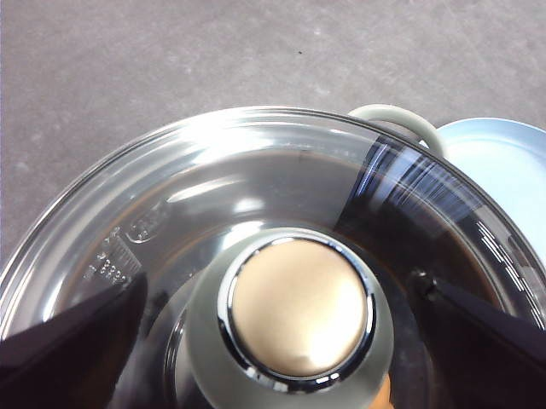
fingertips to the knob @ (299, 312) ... 0.02 m.
